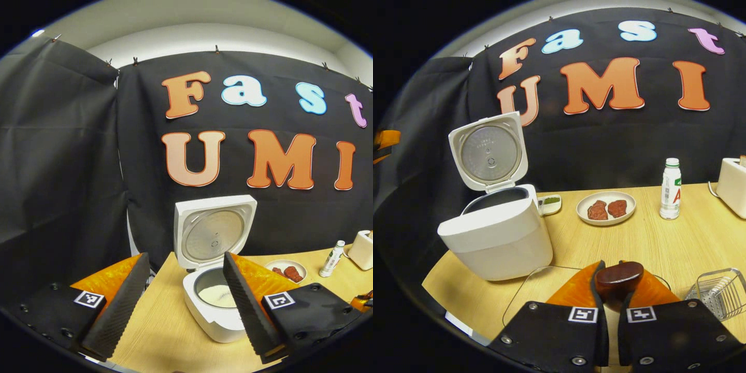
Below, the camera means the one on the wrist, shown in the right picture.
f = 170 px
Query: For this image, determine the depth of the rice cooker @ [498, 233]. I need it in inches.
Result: 9.9 in or so.
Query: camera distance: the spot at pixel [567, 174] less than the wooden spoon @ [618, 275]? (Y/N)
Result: N.
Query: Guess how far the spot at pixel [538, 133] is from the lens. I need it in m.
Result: 0.767 m or so.
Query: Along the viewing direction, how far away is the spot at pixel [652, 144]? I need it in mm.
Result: That's 583 mm.
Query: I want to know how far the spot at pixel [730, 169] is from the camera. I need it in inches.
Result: That's 11.2 in.
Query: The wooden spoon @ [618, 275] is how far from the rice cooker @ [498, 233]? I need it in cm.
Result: roughly 21.5 cm
